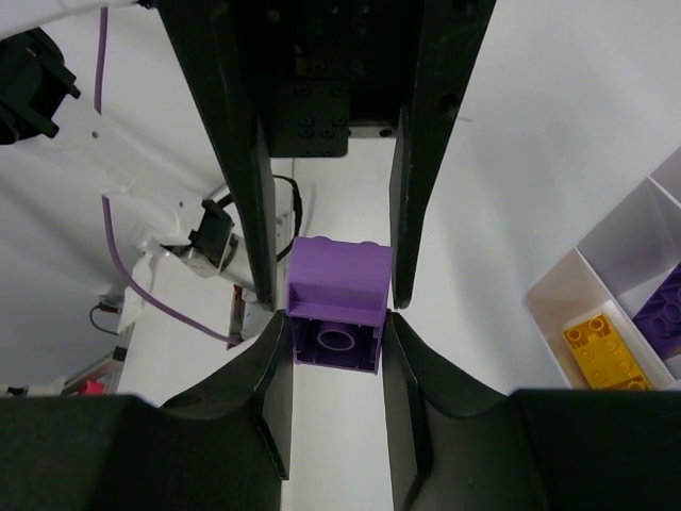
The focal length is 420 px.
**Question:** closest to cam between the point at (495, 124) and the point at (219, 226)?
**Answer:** the point at (495, 124)

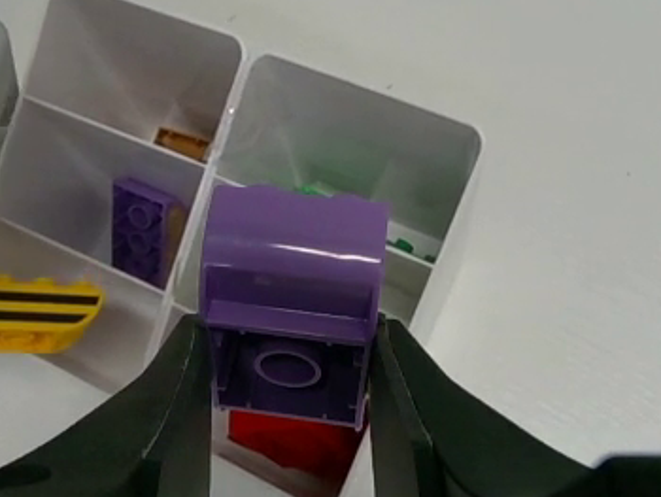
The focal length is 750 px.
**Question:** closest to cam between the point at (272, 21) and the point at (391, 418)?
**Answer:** the point at (391, 418)

